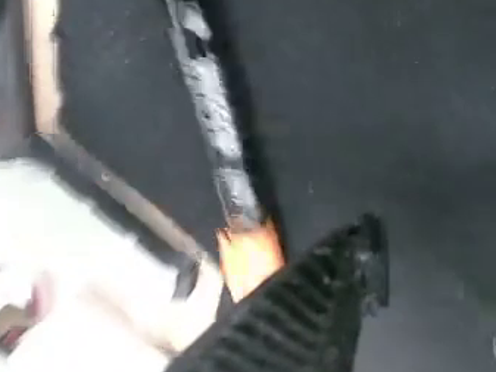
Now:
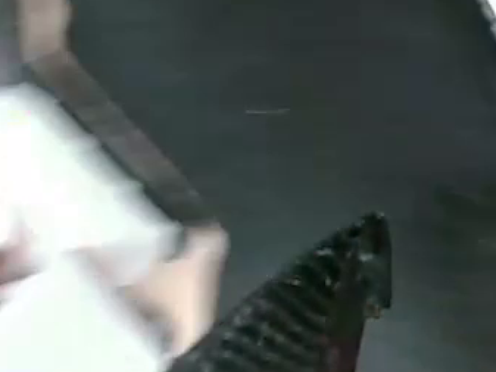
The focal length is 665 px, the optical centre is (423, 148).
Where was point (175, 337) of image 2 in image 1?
hidden
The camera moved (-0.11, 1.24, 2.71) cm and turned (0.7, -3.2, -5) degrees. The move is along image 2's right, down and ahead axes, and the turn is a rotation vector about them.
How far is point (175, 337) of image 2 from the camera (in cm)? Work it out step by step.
Match in image 1: hidden, so can't triangulate
Estimated depth ≈ 21.4 cm
